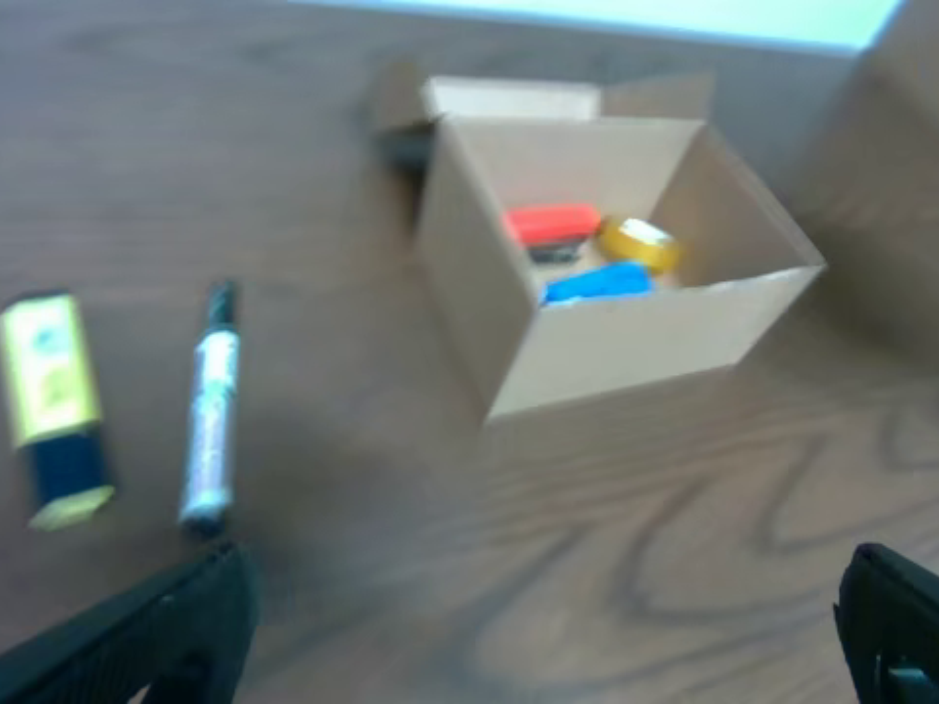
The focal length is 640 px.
**A cursor meant for the yellow highlighter at [44, 354] was placed on the tape roll at [630, 241] by mistake. Which direction, as seen in this photo, corrects it: left or right?
1) left
2) right**
1) left

**When the yellow highlighter at [44, 354] and the tape roll at [630, 241] are slid together sideways, which edge of the yellow highlighter at [44, 354] makes contact, left or right?
1) left
2) right**
2) right

**If the camera fired its flash, would the tape roll at [630, 241] catch more of that light than the yellow highlighter at [44, 354]?
1) no
2) yes**
1) no

**With y measured upward from the image's bottom edge, is the y of the yellow highlighter at [44, 354] less than the y of the tape roll at [630, 241]?
1) yes
2) no**
1) yes

